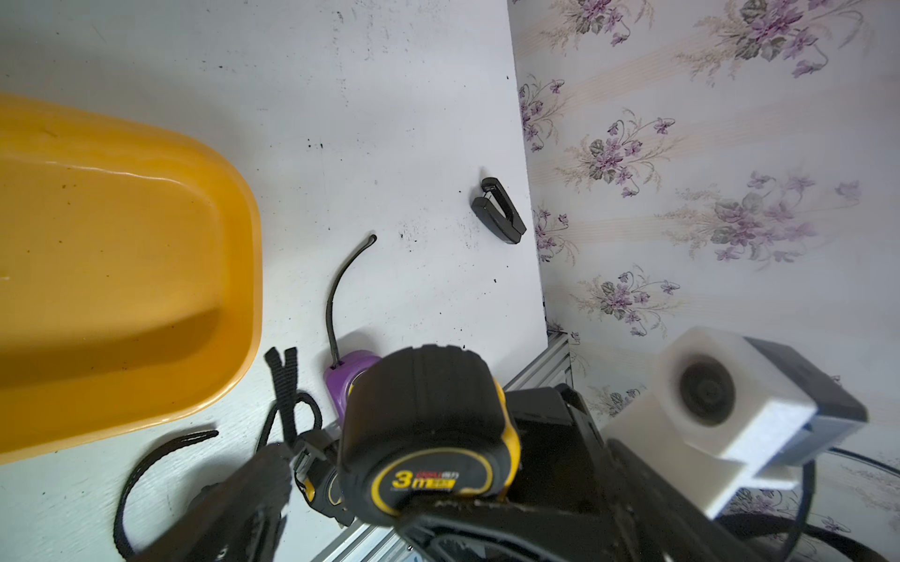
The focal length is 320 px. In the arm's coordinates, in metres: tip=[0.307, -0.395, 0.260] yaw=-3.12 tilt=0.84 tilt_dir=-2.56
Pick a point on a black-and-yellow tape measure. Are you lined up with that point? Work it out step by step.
Black-and-yellow tape measure: at (429, 428)
Where the gripper would land if lowered vertically: (251, 326)
Gap right in the picture ≈ -0.004 m
Gap up in the picture ≈ 0.009 m (measured in the arm's xy plane; from this camera angle, the point appears below the landing spot)
Picture right, in the arm's axes = (cos(yaw), sin(yaw)) = (cos(-3.12), sin(-3.12)) = (-1.000, -0.022)
Picture up, in the arm's axes = (-sin(yaw), cos(yaw)) = (0.022, -1.000)
Move = gap right * picture right + gap up * picture up = -0.004 * (-1.000, -0.022) + 0.009 * (0.022, -1.000) = (0.004, -0.009) m
Goal = tip + move = (0.307, -0.395) + (0.004, -0.009) = (0.311, -0.404) m
Length of the move = sqrt(0.004^2 + (-0.009)^2) = 0.010 m
Lined up (within 0.02 m)? 0.010 < 0.02, so yes
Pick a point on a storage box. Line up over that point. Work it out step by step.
Storage box: at (122, 254)
Where the gripper would land if lowered vertically: (251, 326)
Gap right in the picture ≈ -0.076 m
Gap up in the picture ≈ 0.060 m
Picture right, in the arm's axes = (cos(yaw), sin(yaw)) = (cos(-3.12), sin(-3.12)) = (-1.000, -0.022)
Picture up, in the arm's axes = (-sin(yaw), cos(yaw)) = (0.022, -1.000)
Move = gap right * picture right + gap up * picture up = -0.076 * (-1.000, -0.022) + 0.060 * (0.022, -1.000) = (0.077, -0.058) m
Goal = tip + move = (0.307, -0.395) + (0.077, -0.058) = (0.384, -0.453) m
Length of the move = sqrt(0.077^2 + (-0.058)^2) = 0.096 m
Lined up before the move (within 0.02 m)? 0.096 >= 0.02, so no
